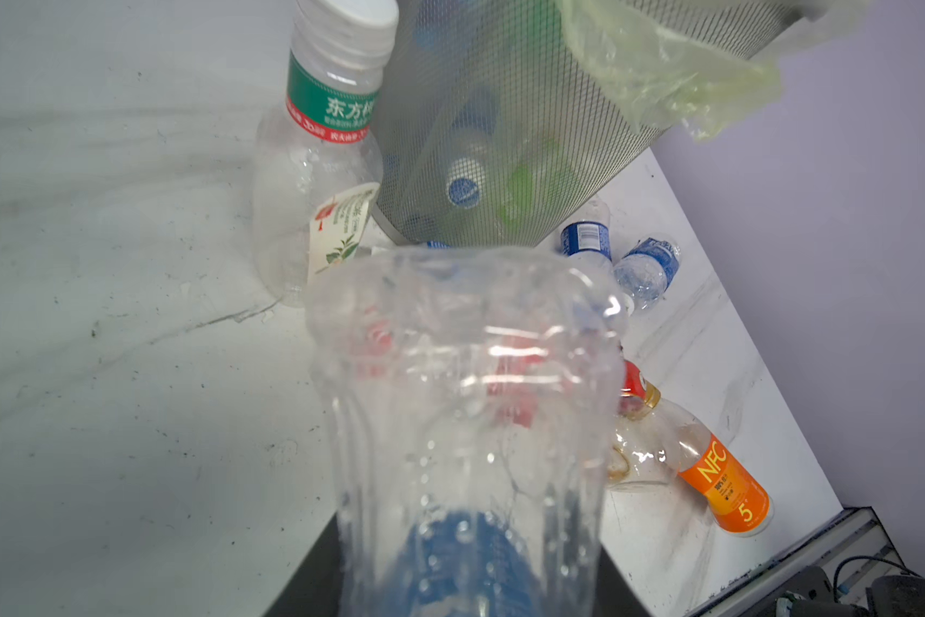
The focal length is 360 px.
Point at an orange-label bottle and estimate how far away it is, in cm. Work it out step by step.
Location: (740, 503)
Endpoints: (709, 504), (746, 470)
Apparent span = √((746 − 709)² + (504 − 470)²) = 50 px
Real span ≈ 4.9 cm
Distance from the camera = focal length × real span / apparent span = 360 × 4.9 / 50 = 35.3 cm
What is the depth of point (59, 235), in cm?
23.8
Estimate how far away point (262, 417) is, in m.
0.244
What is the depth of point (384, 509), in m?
0.083
